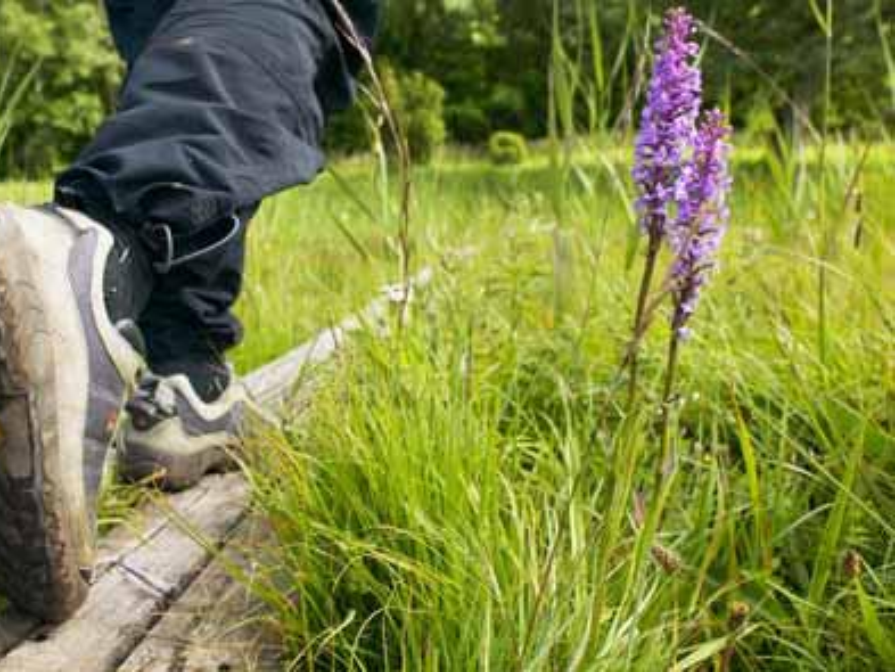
the purple orchid flower @ (668, 121) longest dimension	13.4 centimetres.
distance from camera to the flower stem @ (641, 315)	70.3 centimetres.
the purple orchid flower @ (668, 121) width (real)	3.1 centimetres.
